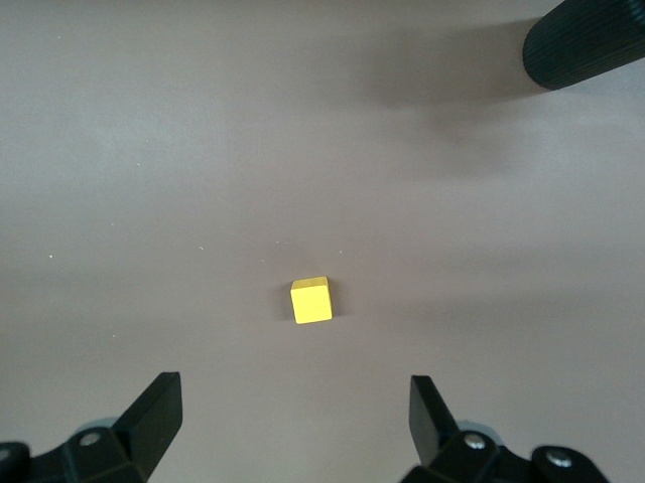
From the lens, the yellow block is about 522mm away.
Laterally, the dark ribbed cylinder lies away from the gripper tips by 280mm right.
The gripper's remaining advance to be level with the dark ribbed cylinder is 255mm.
